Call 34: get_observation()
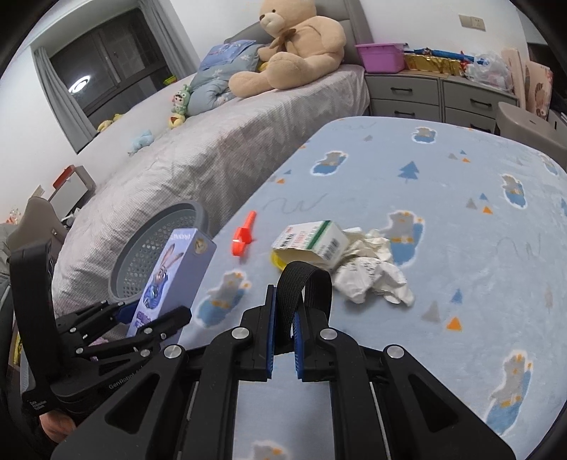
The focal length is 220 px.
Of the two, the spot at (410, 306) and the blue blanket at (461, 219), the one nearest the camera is the spot at (410, 306).
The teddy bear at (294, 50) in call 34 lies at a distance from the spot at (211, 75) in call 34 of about 0.662 metres.
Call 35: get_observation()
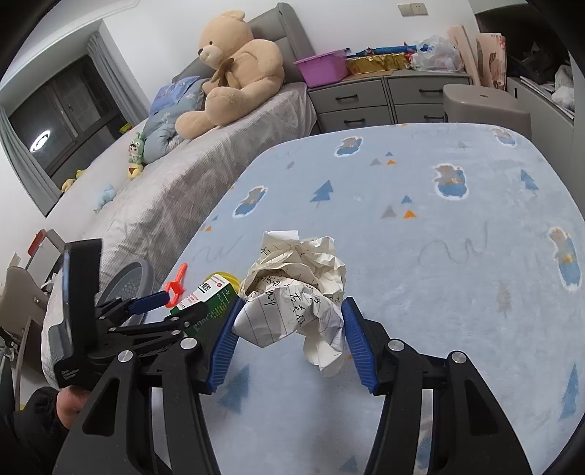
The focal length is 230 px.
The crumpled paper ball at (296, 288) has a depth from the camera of 0.106 metres.
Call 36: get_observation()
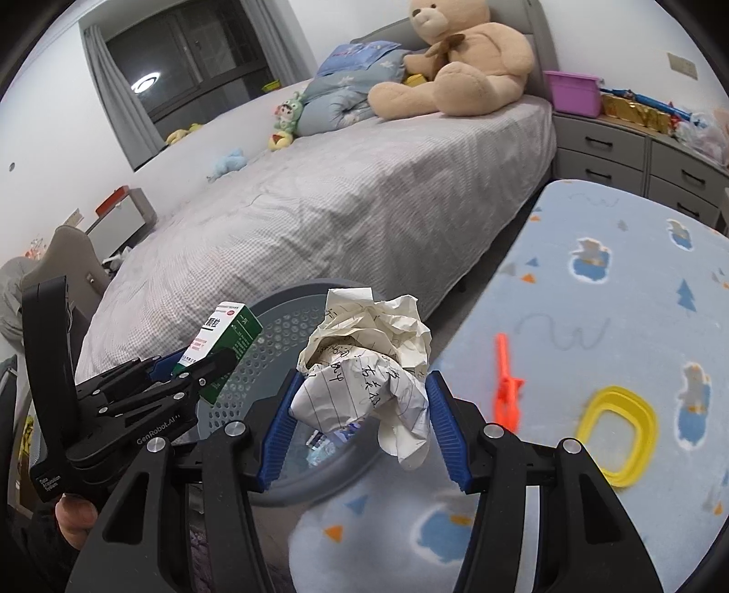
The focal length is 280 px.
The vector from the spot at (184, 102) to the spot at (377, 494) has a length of 2.759 metres.
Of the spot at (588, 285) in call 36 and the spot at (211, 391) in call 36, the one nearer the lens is the spot at (211, 391) in call 36.
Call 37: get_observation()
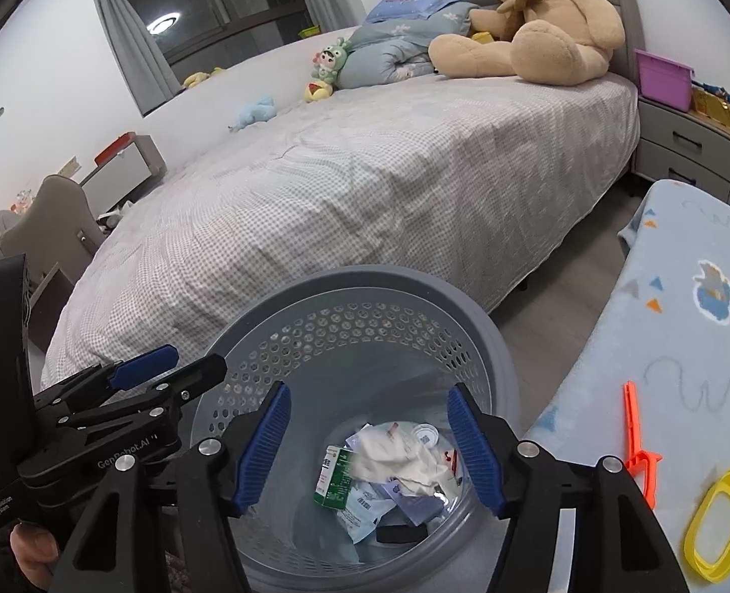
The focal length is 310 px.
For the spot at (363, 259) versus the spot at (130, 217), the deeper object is the spot at (130, 217).
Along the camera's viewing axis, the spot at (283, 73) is 1.368 metres out.
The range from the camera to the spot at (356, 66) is 1.139 metres.
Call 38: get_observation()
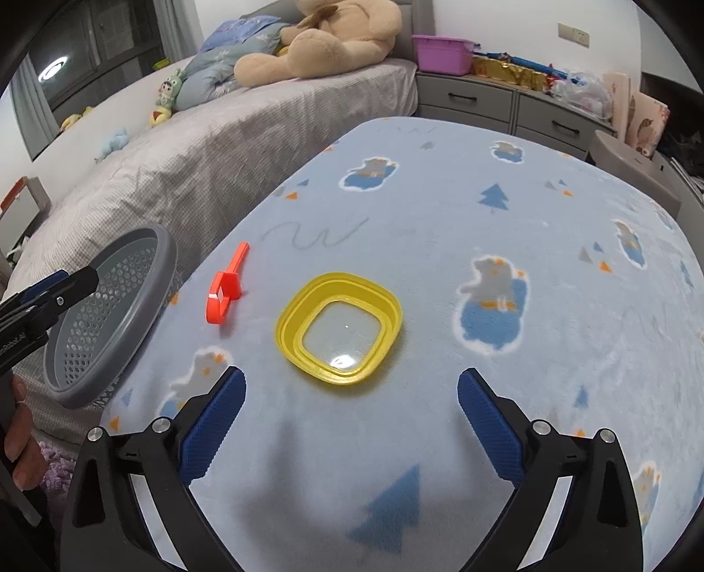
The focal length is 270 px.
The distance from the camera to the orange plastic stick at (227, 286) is 0.198 metres.
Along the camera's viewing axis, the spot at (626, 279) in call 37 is 0.197 metres out.
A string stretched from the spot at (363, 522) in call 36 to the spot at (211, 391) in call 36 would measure 0.145 metres.
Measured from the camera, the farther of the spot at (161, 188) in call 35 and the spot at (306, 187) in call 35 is the spot at (161, 188) in call 35.
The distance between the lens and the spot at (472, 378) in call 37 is 0.218 metres.
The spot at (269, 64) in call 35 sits 0.883 metres from the camera.
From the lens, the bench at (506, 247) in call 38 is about 0.206 metres away.
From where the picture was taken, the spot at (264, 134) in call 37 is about 0.849 metres away.
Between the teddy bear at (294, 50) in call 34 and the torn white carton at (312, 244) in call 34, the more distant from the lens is the teddy bear.
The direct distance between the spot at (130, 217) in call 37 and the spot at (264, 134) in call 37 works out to 0.539 metres.
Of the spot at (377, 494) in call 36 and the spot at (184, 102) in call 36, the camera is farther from the spot at (184, 102) in call 36.
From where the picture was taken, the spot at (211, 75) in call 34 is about 1.213 metres away.
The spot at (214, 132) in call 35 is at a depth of 0.900 metres.
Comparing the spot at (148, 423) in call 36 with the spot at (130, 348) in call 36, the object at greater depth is the spot at (130, 348) in call 36.
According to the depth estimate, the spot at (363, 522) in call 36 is 0.157 metres from the camera.
